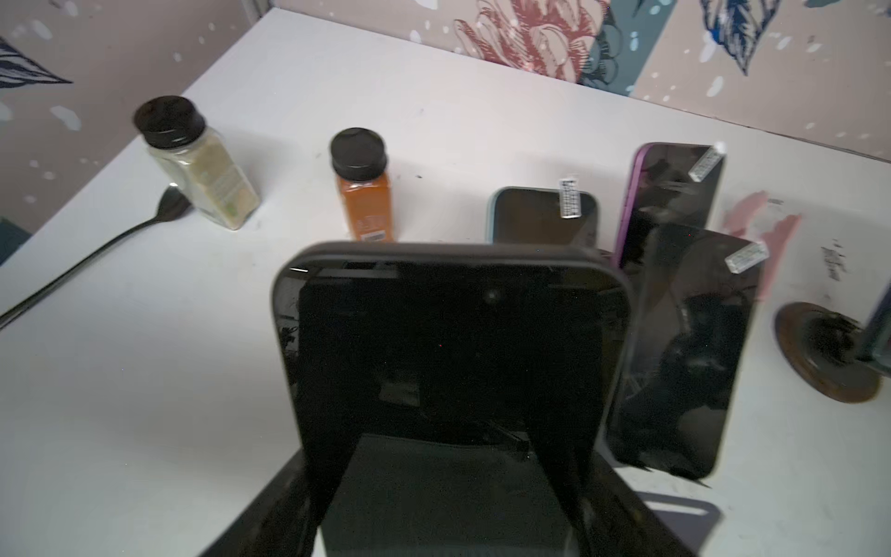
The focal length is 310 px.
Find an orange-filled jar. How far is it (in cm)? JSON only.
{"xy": [357, 145], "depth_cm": 23.8}
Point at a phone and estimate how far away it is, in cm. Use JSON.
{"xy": [663, 198], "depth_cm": 23.4}
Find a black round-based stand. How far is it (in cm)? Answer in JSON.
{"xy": [815, 333], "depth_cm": 30.9}
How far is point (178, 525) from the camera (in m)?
0.209
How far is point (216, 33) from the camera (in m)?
0.490
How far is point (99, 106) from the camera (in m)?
0.373
